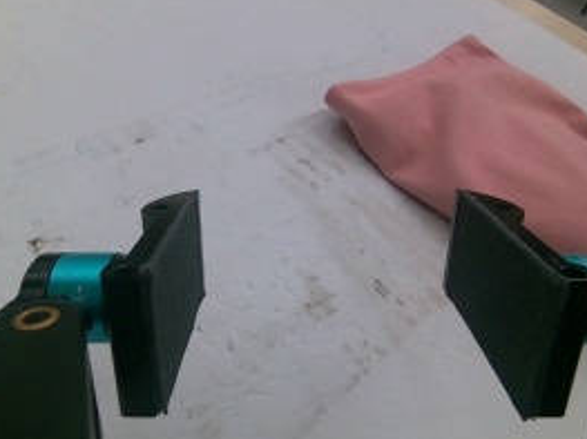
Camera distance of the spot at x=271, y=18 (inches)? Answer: 14.1 inches
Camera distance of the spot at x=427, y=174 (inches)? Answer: 10.2 inches
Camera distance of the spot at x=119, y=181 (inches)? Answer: 8.7 inches
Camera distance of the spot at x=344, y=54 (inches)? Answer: 13.7 inches
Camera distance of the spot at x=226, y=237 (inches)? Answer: 8.5 inches
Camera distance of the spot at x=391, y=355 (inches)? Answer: 7.7 inches
